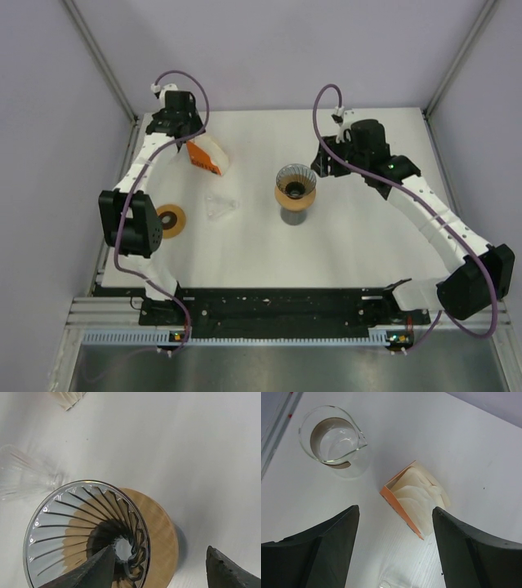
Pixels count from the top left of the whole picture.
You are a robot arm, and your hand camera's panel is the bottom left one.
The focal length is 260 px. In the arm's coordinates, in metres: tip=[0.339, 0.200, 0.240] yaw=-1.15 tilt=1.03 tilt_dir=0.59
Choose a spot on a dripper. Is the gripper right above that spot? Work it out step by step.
Dripper: at (81, 536)
Where the gripper would land: (204, 553)
Error right in the picture ~ -0.101 m
Error up in the picture ~ 0.016 m
Picture right, in the arm's axes = (cos(yaw), sin(yaw)) = (cos(-1.15), sin(-1.15)) = (0.408, -0.913)
Picture up, in the arm's axes = (-sin(yaw), cos(yaw)) = (0.913, 0.408)
Move = error right * picture right + error up * picture up = -0.101 * (0.408, -0.913) + 0.016 * (0.913, 0.408) = (-0.027, 0.099) m
Goal = tip + move = (0.339, 0.200) + (-0.027, 0.099) = (0.312, 0.299) m
Distance to move = sqrt((-0.027)**2 + 0.099**2) = 0.103 m
Lined up (within 0.02 m)? 0.103 >= 0.02, so no
